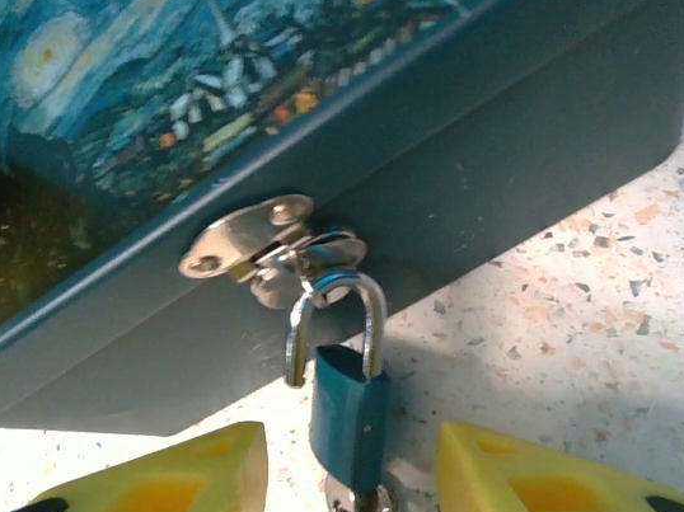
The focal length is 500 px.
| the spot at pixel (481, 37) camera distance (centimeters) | 6.0 |
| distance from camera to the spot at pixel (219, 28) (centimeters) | 8.0 |
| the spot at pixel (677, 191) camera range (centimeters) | 11.1 |
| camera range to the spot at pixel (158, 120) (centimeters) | 7.8 |
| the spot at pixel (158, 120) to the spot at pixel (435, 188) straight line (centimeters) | 4.8 |
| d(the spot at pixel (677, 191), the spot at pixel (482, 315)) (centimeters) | 5.2 |
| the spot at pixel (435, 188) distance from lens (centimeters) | 8.9 |
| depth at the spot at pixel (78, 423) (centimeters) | 11.6 |
